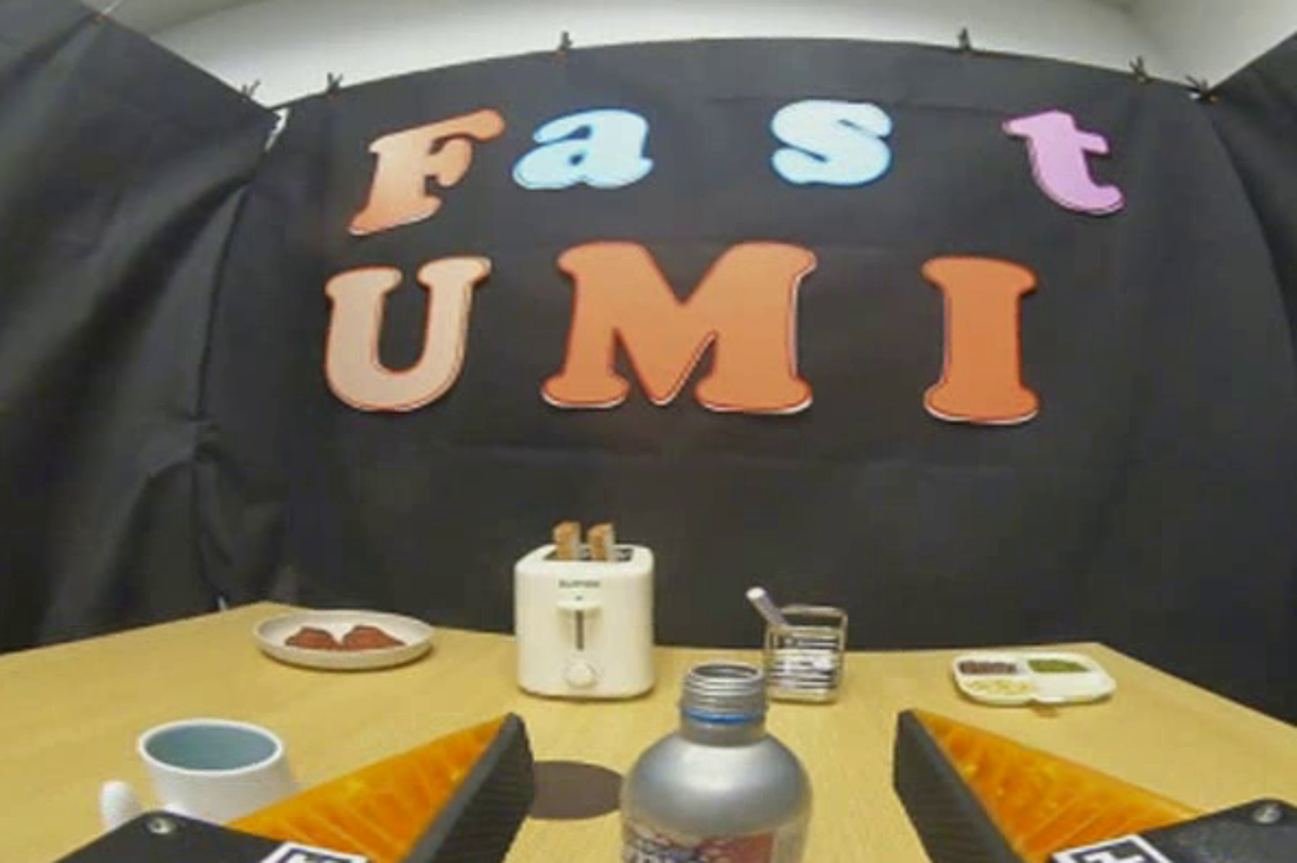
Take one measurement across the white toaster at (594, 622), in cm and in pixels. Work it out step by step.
Physical size ≈ 13.6 cm
Edge pixels: (515, 622), (652, 622)
Size in the image = 652 - 515 = 137 px
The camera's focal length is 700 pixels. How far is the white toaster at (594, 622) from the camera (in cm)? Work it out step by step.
Distance from the camera = focal length × physical size / size in the image = 700 × 13.6 / 137 = 69.5 cm
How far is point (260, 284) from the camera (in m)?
0.986
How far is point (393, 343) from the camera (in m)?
0.972
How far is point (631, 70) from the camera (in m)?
0.959
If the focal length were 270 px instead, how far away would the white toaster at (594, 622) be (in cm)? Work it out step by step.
Distance from the camera = focal length × physical size / size in the image = 270 × 13.6 / 137 = 26.8 cm
